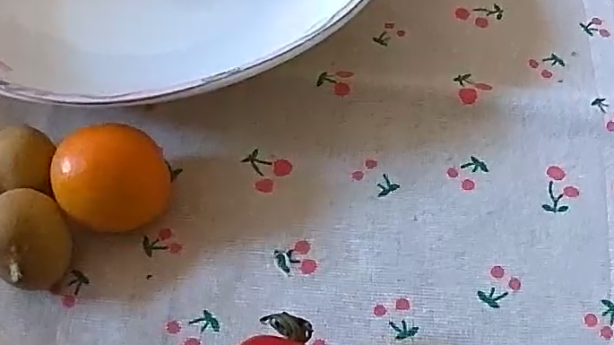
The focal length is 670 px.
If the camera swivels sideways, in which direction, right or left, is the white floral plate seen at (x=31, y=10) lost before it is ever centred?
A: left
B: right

B

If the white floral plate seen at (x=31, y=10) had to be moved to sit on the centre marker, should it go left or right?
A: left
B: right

B

